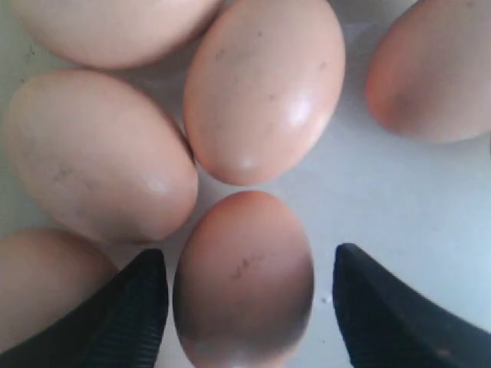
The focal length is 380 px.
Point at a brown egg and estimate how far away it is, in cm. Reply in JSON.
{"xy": [244, 285], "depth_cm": 9.8}
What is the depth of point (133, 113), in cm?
10.2
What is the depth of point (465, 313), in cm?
15.8
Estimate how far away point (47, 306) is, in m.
0.102
